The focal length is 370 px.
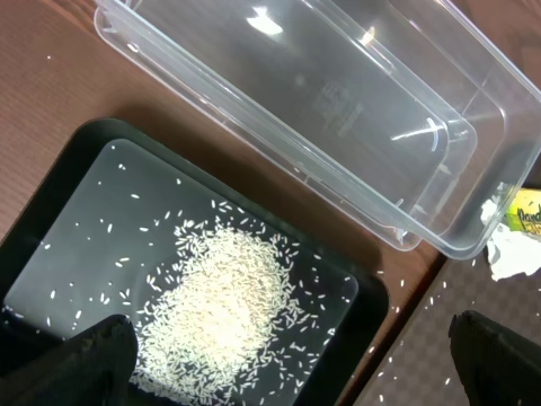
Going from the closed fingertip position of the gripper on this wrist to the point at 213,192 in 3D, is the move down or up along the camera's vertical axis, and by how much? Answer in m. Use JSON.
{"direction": "up", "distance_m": 0.043}

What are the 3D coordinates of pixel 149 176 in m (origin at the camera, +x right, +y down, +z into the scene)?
(-0.094, -0.021, 0.290)

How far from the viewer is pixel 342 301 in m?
0.328

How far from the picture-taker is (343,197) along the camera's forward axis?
319 millimetres

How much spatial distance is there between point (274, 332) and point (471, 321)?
0.254m

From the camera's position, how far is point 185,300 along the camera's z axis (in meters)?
0.300

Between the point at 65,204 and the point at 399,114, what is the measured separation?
28.6 cm

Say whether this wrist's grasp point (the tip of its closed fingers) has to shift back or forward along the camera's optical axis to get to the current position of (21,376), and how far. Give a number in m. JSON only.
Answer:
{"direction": "back", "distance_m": 0.027}

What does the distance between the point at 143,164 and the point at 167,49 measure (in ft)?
0.329

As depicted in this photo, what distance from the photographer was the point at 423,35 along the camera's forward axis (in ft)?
0.843

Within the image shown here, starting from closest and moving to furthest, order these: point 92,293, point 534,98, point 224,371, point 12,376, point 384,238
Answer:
point 12,376 < point 534,98 < point 92,293 < point 224,371 < point 384,238

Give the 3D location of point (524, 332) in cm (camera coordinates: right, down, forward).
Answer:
(26.9, 13.7, 36.9)

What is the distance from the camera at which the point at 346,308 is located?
329 millimetres

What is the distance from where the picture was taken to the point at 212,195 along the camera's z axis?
0.300m

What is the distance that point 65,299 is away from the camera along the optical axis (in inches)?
11.18

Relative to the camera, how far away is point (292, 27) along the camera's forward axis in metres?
0.307

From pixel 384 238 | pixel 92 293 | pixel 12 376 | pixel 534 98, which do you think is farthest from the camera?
pixel 384 238

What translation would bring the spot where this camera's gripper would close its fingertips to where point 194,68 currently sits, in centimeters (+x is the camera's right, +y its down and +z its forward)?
(-5.0, -11.6, 12.9)

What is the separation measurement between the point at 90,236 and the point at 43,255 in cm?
3.5

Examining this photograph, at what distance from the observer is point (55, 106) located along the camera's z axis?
278mm

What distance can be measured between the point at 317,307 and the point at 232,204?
0.118 meters

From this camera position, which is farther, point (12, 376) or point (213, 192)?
point (213, 192)

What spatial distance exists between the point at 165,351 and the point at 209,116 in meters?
0.193

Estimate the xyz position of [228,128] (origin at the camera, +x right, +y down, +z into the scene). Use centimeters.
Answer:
(-3.4, -6.1, 30.1)

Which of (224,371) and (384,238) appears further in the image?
(384,238)

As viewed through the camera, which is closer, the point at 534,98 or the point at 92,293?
the point at 534,98

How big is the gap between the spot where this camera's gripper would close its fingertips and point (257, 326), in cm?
23.0
